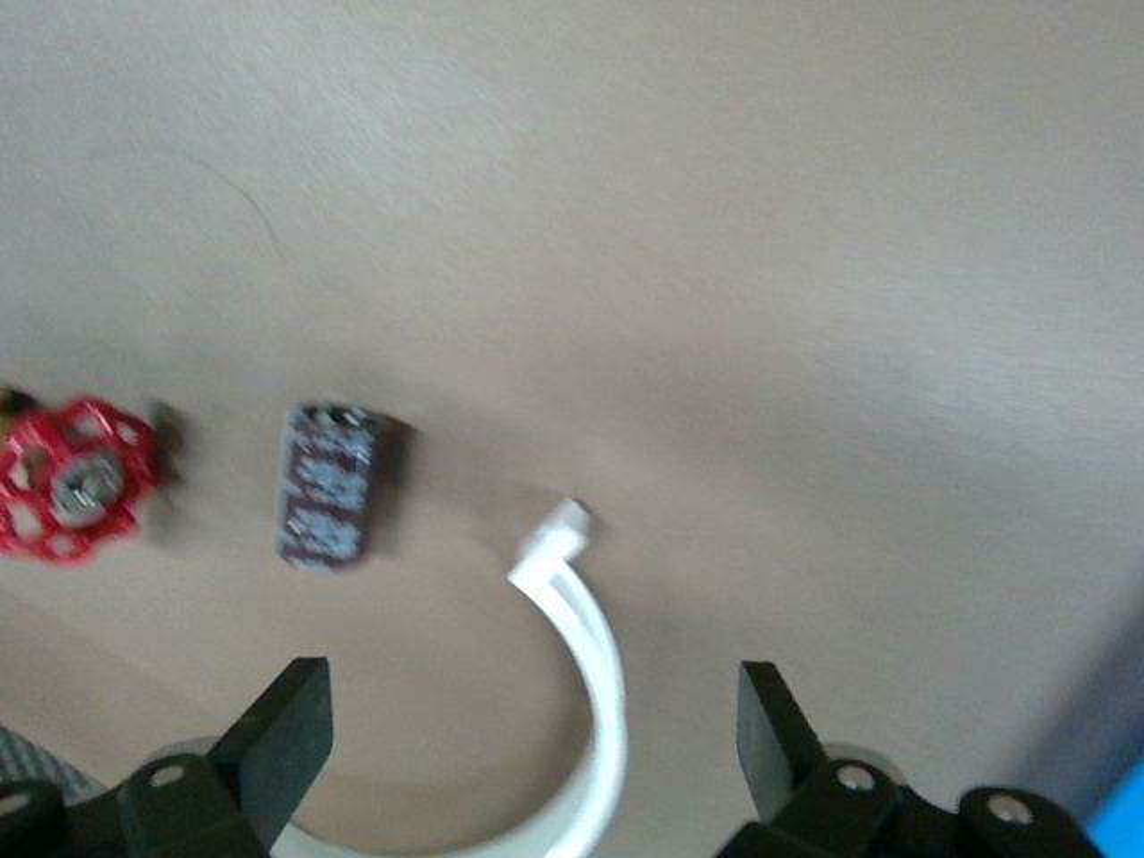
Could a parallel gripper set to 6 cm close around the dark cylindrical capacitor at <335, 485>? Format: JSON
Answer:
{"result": true}
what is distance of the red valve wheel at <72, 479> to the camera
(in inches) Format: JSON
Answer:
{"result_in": 7.8}
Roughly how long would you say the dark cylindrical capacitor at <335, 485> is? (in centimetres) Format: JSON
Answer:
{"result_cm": 5.1}
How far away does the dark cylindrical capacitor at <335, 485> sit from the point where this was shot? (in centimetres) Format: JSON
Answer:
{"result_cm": 20.4}
